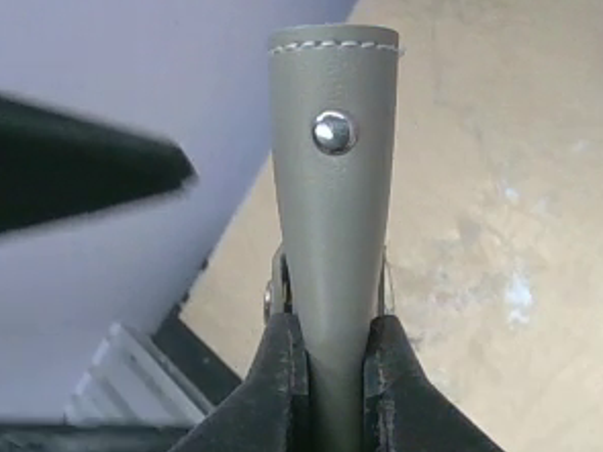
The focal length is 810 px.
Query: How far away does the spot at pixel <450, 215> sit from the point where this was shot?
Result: ~48.8cm
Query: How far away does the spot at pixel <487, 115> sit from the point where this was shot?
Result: ~49.1cm
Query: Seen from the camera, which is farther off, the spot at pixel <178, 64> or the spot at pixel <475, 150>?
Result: the spot at pixel <178, 64>
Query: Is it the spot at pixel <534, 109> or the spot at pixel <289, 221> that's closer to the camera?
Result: the spot at pixel <289, 221>
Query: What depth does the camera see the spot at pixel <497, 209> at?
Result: ~46.8cm
